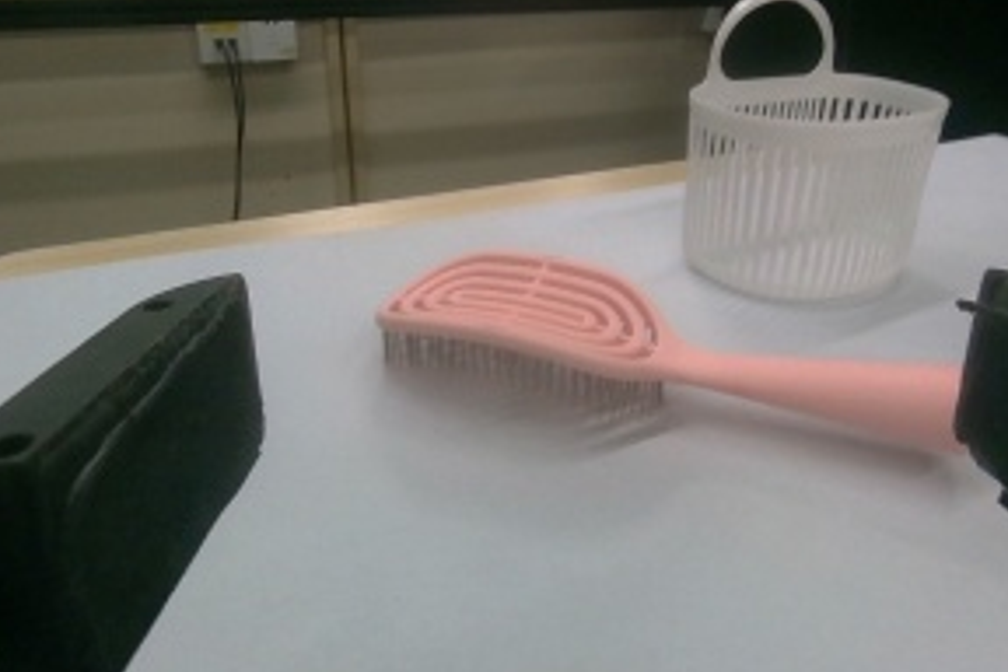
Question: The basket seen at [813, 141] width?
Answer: 11 cm.

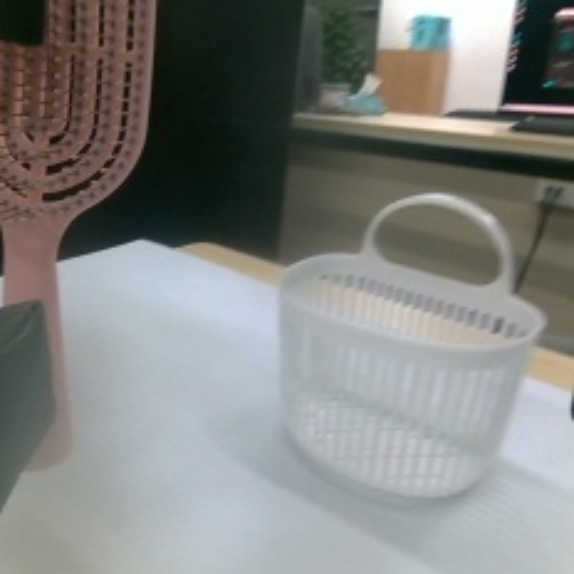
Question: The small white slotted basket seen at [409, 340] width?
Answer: 13 cm.

